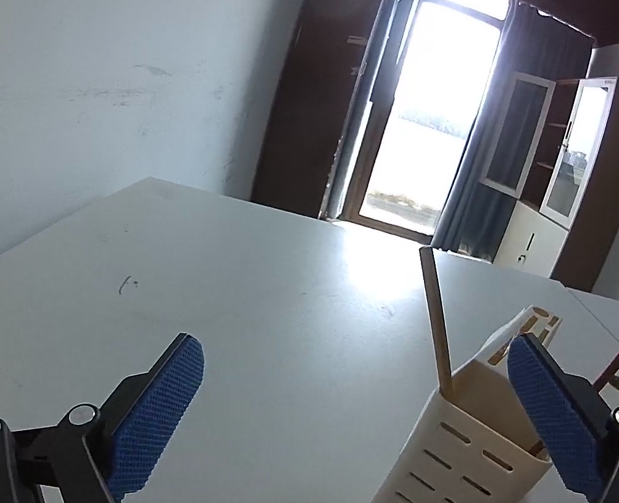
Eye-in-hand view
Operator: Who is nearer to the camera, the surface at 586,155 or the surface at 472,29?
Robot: The surface at 586,155.
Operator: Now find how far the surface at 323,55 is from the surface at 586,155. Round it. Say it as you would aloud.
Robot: One hundred eighty-one centimetres.
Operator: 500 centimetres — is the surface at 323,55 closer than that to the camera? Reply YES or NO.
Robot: YES.
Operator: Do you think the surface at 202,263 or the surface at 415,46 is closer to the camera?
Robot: The surface at 202,263.
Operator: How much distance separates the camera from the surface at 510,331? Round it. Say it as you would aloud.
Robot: Twenty-six centimetres.
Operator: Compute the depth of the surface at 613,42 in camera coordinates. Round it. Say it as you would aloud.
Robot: Two hundred two centimetres.
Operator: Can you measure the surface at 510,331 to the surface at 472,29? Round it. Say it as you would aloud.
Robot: Three hundred thirty-eight centimetres.
